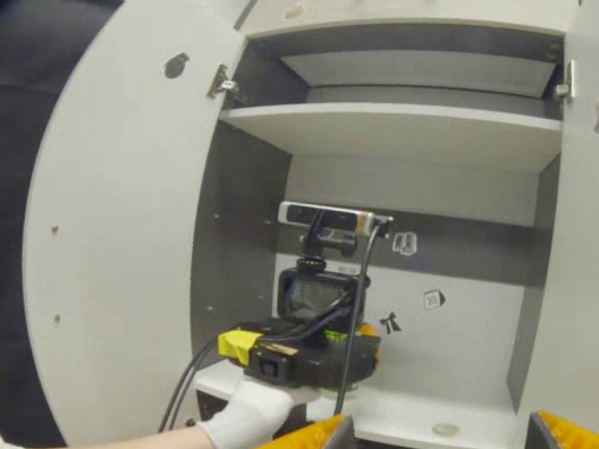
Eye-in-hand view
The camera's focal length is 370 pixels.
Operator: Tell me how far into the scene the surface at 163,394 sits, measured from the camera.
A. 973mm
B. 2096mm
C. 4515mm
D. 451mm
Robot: D
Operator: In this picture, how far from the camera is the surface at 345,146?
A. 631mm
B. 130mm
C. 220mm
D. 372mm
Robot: A
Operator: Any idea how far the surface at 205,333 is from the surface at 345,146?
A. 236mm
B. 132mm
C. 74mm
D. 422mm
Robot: D
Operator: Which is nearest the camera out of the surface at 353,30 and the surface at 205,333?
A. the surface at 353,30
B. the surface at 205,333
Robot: A
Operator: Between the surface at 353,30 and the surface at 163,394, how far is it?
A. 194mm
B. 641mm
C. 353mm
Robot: B
